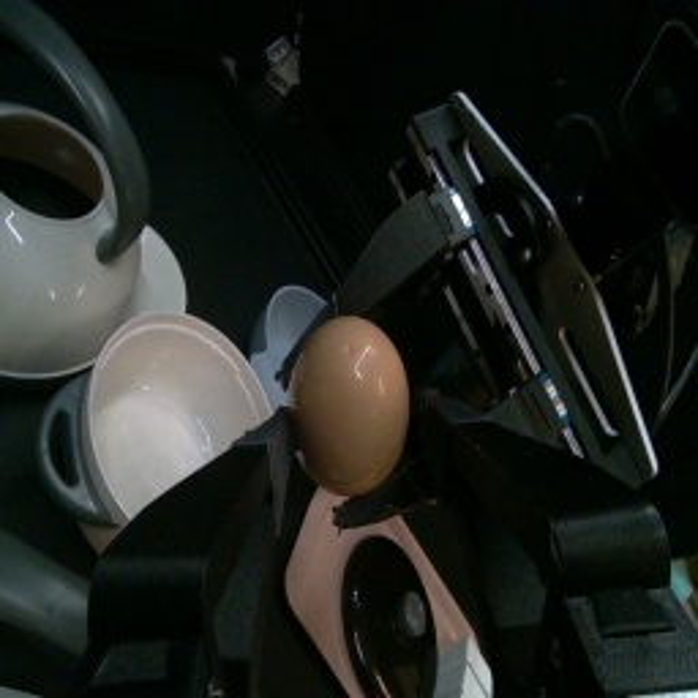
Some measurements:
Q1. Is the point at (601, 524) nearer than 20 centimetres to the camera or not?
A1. Yes

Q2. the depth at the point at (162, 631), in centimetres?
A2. It's roughly 7 centimetres from the lens.

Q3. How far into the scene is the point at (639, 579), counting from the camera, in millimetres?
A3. 72 millimetres or so.

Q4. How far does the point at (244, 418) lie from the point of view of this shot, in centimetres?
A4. Its depth is about 29 centimetres.

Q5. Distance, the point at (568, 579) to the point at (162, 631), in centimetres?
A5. roughly 7 centimetres

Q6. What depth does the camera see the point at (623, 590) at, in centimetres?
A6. It's roughly 7 centimetres from the lens.

